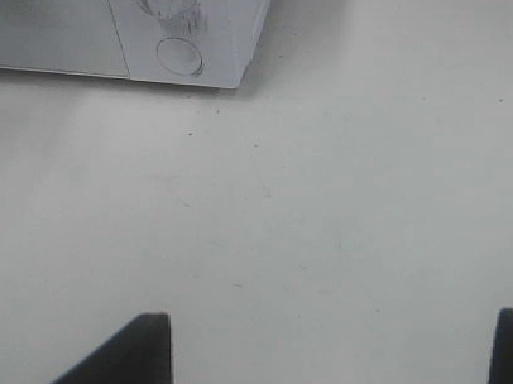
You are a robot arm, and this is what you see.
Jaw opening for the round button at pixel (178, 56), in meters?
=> 0.035 meters
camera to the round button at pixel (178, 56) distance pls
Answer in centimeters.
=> 50.8 centimeters
